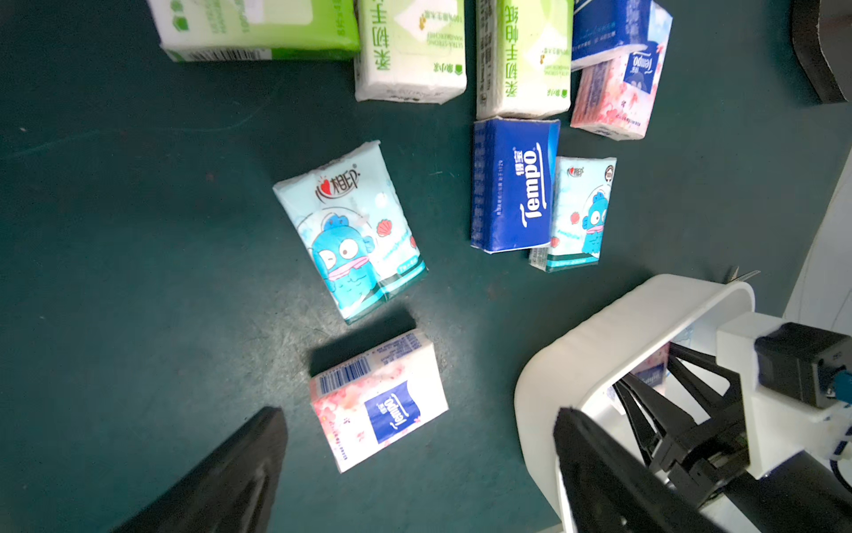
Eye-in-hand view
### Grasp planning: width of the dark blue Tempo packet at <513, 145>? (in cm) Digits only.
4.9

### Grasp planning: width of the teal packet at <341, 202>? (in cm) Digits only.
4.8

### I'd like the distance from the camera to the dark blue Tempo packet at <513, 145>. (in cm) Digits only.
16.9

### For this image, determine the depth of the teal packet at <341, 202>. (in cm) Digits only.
13.6

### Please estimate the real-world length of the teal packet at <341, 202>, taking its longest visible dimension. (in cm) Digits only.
7.0

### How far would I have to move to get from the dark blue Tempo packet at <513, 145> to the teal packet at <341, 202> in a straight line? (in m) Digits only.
0.101

